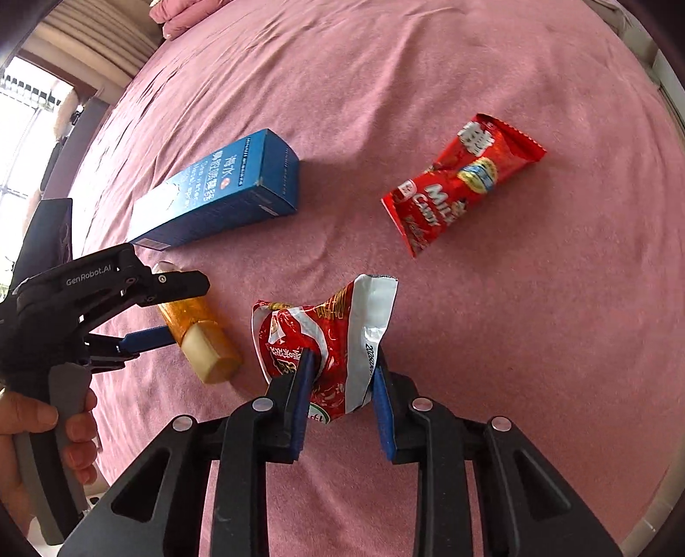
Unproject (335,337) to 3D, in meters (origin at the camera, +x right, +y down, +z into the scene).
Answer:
(-0.003, 0.025, 0.111)

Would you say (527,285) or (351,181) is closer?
(527,285)

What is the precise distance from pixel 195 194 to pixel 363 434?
0.617ft

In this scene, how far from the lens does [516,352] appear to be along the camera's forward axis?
0.371ft

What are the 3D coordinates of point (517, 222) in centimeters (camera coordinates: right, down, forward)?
(9.9, -3.2, 12.4)

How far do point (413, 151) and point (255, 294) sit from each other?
14.2 centimetres

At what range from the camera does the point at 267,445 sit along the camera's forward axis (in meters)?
0.062

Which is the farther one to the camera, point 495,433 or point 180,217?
point 180,217

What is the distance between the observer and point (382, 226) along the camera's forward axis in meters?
0.151

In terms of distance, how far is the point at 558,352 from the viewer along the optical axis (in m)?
0.104

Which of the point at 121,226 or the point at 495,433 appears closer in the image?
the point at 495,433

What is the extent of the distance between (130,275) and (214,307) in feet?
0.296

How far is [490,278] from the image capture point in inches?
4.94

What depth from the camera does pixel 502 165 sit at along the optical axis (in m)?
0.117

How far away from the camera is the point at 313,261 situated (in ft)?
0.533

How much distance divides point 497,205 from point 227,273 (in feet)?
0.623

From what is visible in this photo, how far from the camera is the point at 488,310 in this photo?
123 millimetres

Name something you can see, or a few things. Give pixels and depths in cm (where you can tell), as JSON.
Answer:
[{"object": "blue nasal spray box", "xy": [220, 192], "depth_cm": 14.8}, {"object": "red milk candy bag", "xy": [458, 182], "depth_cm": 11.7}, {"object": "window", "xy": [21, 126]}, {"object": "bedspread", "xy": [471, 62]}]
